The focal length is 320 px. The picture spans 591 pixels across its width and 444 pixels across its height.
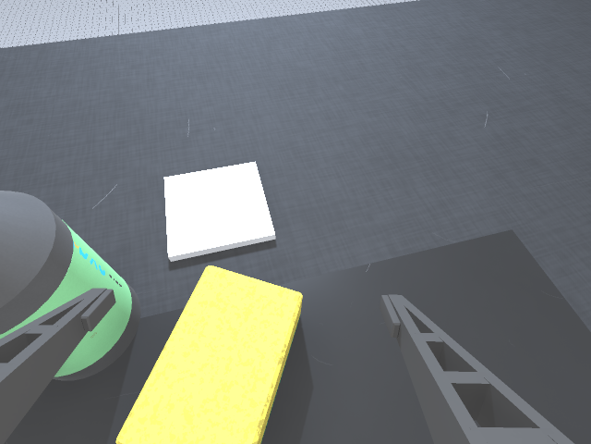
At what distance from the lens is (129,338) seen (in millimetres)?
196

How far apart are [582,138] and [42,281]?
450mm

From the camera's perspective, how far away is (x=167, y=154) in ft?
0.96

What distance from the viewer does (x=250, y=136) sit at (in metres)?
0.31

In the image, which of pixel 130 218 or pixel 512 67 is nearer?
pixel 130 218

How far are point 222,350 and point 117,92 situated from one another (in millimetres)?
316

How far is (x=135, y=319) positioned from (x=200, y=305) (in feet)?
0.18

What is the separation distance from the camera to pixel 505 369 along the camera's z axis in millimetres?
196

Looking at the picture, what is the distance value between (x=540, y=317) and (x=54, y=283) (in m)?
0.28

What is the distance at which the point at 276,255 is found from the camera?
0.24m

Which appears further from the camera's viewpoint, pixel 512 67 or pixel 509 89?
pixel 512 67

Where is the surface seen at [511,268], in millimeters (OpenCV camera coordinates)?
(160, 35, 235)

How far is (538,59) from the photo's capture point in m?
0.40

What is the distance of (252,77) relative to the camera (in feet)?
1.20

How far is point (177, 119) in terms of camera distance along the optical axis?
1.054 feet

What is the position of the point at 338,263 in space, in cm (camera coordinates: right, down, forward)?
(3.2, 3.0, 23.4)
